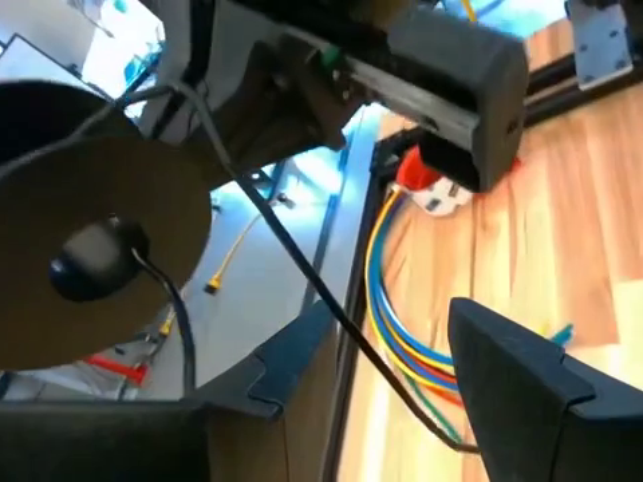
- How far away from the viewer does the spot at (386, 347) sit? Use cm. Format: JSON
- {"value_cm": 46.8}
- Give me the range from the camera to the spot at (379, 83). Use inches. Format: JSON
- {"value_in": 5.3}
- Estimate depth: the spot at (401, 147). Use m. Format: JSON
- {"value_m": 0.632}
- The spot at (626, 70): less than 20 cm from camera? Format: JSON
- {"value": false}
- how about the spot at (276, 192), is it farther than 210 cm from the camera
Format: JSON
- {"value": true}
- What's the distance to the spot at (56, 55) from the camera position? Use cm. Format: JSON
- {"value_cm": 387.3}
